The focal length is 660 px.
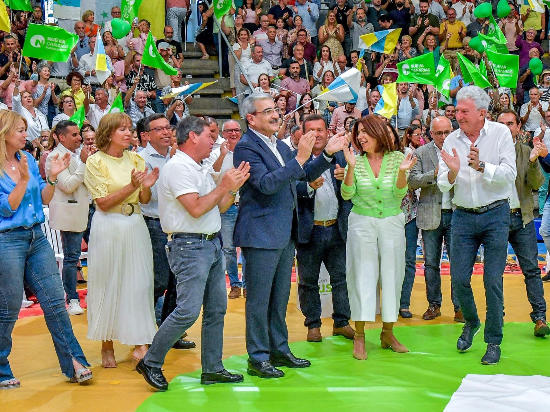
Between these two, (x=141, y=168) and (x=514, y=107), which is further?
(x=514, y=107)

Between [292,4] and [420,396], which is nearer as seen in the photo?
[420,396]

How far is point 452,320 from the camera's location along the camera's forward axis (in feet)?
19.7

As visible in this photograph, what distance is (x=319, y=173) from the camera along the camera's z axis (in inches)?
183

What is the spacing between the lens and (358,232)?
4914mm

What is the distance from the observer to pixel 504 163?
4635 millimetres

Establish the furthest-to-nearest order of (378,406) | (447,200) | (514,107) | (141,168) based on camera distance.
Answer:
(514,107), (447,200), (141,168), (378,406)

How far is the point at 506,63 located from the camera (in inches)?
378

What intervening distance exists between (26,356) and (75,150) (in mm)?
2064

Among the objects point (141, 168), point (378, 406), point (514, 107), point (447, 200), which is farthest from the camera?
point (514, 107)

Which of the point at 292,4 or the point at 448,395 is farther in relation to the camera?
the point at 292,4

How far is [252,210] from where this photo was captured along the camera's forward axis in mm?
4448

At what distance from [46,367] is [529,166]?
4.11 m

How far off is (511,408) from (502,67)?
23.0 ft

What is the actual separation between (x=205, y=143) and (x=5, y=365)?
79.3 inches

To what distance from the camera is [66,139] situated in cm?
601

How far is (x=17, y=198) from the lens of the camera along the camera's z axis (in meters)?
4.20

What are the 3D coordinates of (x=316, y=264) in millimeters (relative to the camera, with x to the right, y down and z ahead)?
(347, 488, 5495)

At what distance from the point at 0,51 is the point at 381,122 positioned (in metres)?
9.45

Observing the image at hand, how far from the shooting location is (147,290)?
15.8ft

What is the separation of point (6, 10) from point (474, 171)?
8.58m

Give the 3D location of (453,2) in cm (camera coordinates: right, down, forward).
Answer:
(409, -467, 1518)

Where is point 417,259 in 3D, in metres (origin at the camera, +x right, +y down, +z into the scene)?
(2.02, 0.76, 9.39)
